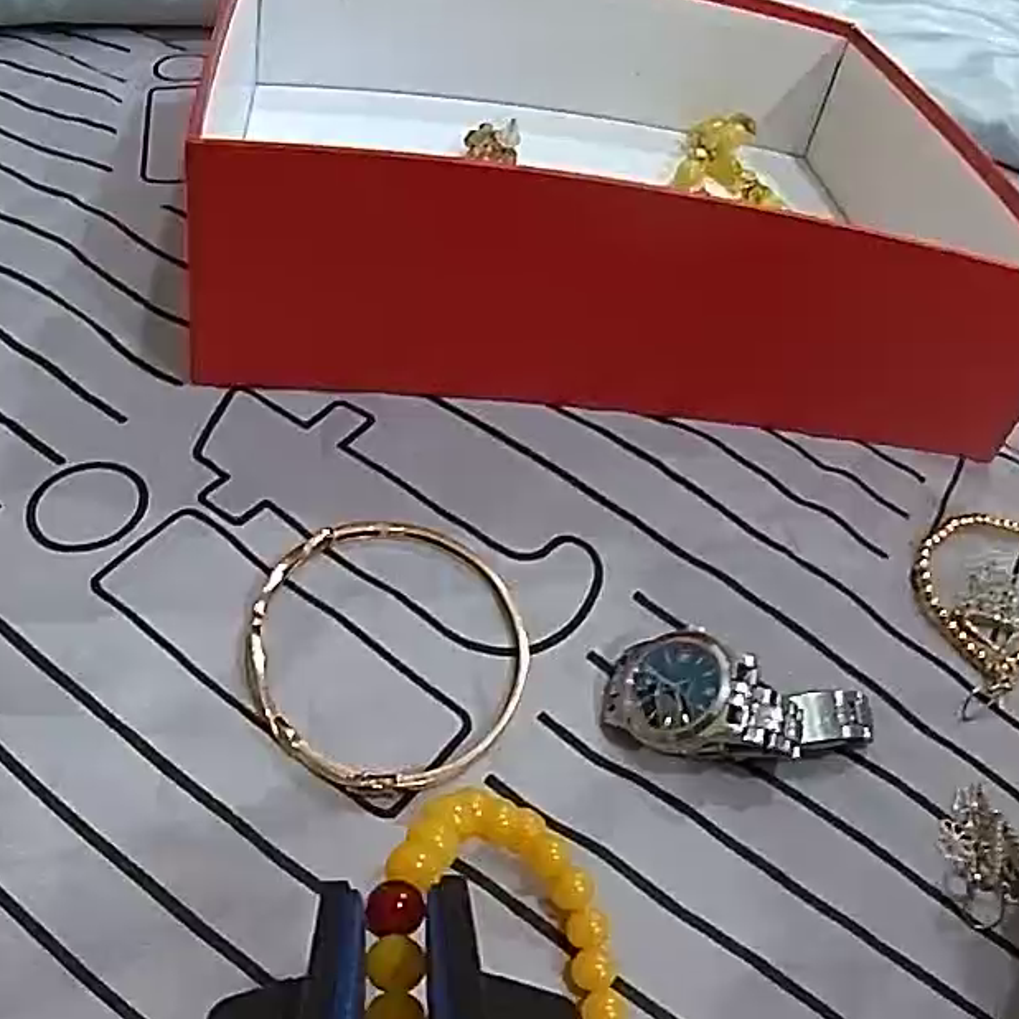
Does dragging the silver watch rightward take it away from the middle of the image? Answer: yes
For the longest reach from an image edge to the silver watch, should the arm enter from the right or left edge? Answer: left
